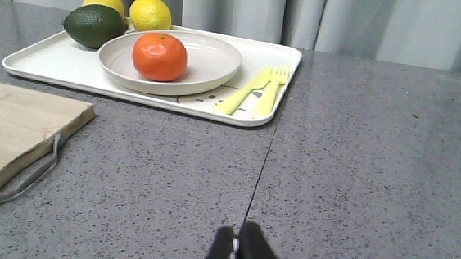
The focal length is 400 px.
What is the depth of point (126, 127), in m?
0.46
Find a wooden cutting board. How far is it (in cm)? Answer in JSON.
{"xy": [20, 120], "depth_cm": 42.5}
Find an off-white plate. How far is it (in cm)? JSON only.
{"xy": [214, 60], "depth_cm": 62.2}
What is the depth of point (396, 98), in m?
0.58
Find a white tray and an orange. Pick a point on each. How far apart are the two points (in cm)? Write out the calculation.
White tray: at (56, 60), depth ≈ 59.4 cm
Orange: at (160, 57), depth ≈ 51.5 cm
Difference across the image ≈ 16.7 cm
Depth difference = 59.4 - 51.5 = 7.9 cm
Straight-line distance = √(difference across the image² + depth difference²) = √(16.7² + 7.9²) = 18.5 cm
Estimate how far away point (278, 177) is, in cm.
40.4
